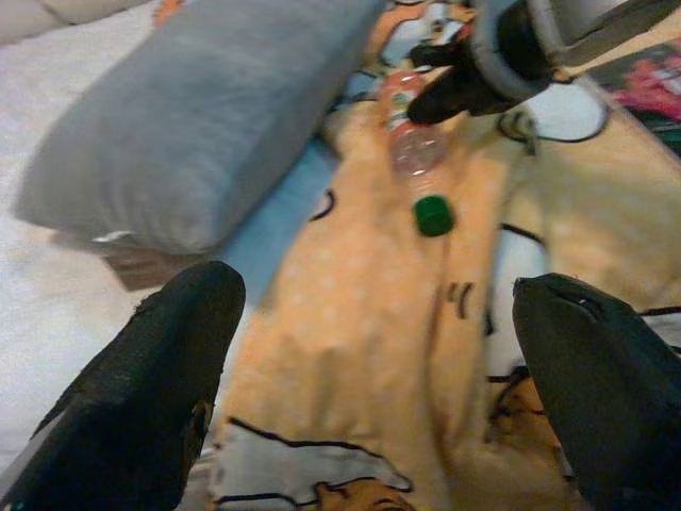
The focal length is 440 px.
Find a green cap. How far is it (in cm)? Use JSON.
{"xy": [431, 210], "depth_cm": 32.1}
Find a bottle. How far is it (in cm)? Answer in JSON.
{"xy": [417, 146], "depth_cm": 36.4}
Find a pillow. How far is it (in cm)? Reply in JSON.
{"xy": [168, 151], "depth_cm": 30.7}
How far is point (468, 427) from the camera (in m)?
0.34
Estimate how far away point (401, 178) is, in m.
0.36
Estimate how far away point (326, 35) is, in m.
0.41
